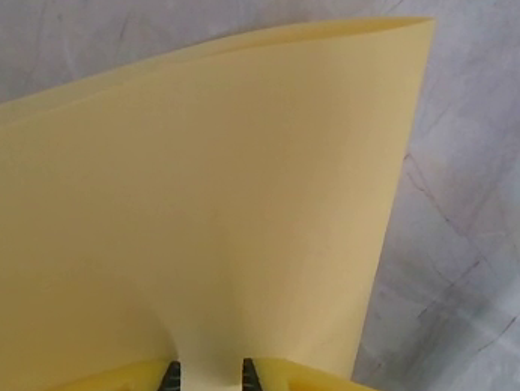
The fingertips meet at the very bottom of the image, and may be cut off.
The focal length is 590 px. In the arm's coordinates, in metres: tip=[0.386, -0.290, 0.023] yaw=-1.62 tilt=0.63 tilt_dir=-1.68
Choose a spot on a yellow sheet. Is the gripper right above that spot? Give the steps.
Yellow sheet: at (185, 205)
Going straight down, the gripper lands at: (195, 374)
Error right in the picture ~ -0.002 m
Error up in the picture ~ 0.033 m
Picture right, in the arm's axes = (cos(yaw), sin(yaw)) = (cos(-1.62), sin(-1.62)) = (-0.049, -0.999)
Picture up, in the arm's axes = (-sin(yaw), cos(yaw)) = (0.999, -0.049)
Move = error right * picture right + error up * picture up = -0.002 * (-0.049, -0.999) + 0.033 * (0.999, -0.049) = (0.033, 0.000) m
Target = tip + move = (0.386, -0.290) + (0.033, 0.000) = (0.419, -0.290) m
Distance to move = sqrt(0.033**2 + 0.000**2) = 0.033 m
Lined up (within 0.02 m)? 0.033 >= 0.02, so no
